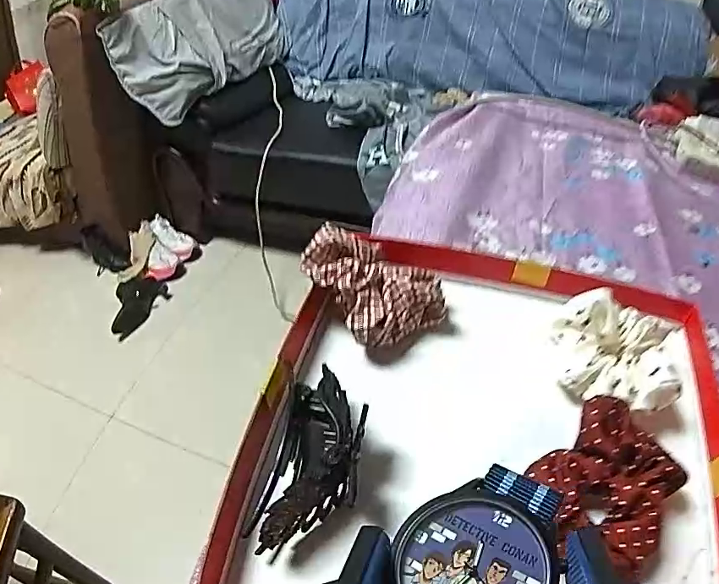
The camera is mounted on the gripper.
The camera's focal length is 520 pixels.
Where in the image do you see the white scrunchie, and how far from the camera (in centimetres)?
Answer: (613, 346), 28.8 cm
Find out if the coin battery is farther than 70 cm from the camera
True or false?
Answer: No coin battery in view.
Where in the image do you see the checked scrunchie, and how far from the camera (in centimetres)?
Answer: (375, 291), 31.2 cm
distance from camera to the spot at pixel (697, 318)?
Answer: Roughly 30.7 cm.
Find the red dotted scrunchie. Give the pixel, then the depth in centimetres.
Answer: (609, 480), 21.3 cm
